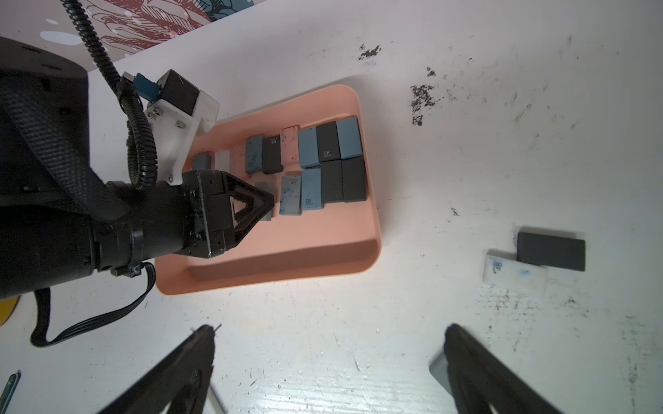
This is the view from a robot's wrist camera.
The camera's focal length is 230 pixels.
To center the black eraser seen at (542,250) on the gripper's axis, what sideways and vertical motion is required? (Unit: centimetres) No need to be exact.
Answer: 18 centimetres right, 4 centimetres down
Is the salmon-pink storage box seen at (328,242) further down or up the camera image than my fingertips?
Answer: up
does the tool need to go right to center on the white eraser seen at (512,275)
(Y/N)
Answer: Y
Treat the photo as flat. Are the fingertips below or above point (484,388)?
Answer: above
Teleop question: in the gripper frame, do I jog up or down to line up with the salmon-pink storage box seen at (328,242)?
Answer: down
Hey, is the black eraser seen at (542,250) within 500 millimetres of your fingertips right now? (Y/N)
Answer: Y
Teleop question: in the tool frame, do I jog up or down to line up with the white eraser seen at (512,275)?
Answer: down
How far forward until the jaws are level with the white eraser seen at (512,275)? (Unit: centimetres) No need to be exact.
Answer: 10 centimetres
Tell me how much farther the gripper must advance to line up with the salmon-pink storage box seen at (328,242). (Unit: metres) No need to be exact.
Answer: 0.16 metres
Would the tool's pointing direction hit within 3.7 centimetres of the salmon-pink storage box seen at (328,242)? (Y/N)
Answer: N
